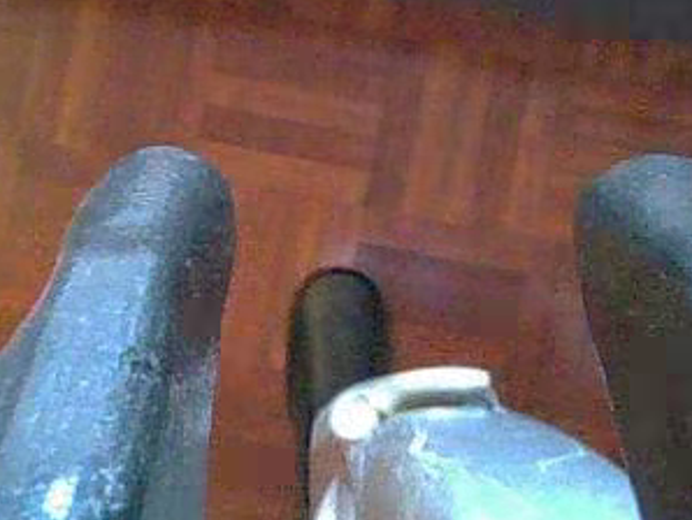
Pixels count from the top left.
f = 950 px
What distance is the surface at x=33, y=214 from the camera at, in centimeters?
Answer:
The depth is 66 centimeters.
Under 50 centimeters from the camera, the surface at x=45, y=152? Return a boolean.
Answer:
false
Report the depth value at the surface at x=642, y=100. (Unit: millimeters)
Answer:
It's about 672 millimeters away.
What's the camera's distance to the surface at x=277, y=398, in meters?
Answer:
About 0.69 meters.
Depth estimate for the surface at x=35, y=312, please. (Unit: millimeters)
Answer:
Approximately 70 millimeters.
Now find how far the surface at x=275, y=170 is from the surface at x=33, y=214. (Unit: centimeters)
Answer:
Estimated: 17 centimeters.
